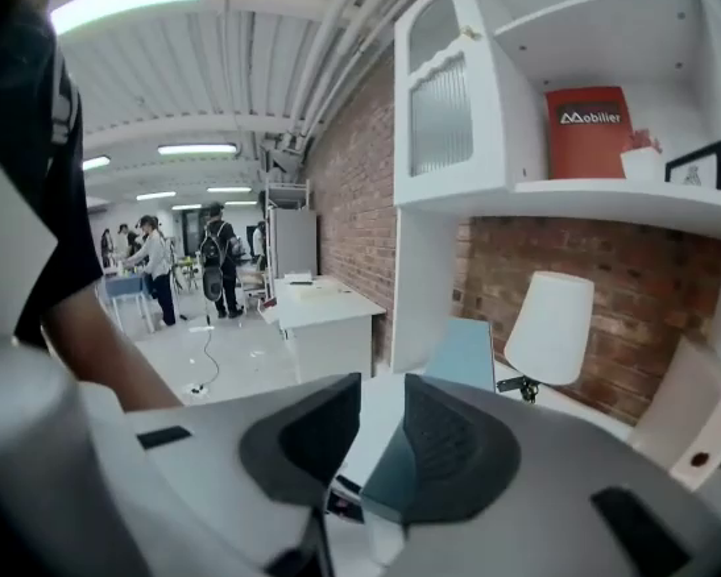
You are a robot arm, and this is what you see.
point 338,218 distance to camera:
1.86 m
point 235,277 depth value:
3.14 m
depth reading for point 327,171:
2.07 m
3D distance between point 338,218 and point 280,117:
1.85 m
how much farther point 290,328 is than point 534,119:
0.78 m
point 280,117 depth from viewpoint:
2.10 m
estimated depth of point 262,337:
2.57 m
